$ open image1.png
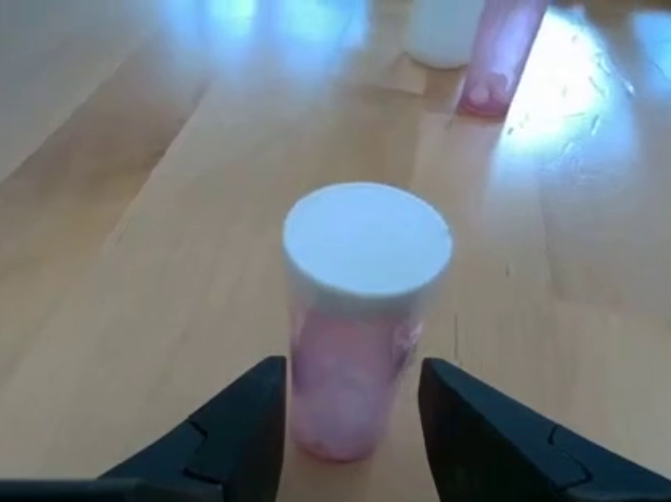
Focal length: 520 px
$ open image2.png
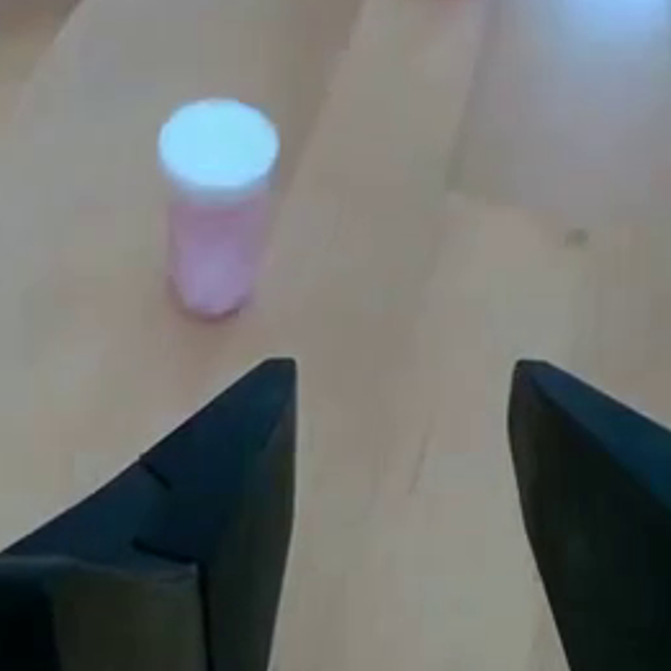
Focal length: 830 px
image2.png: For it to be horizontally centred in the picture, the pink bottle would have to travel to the right.
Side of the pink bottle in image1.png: right.
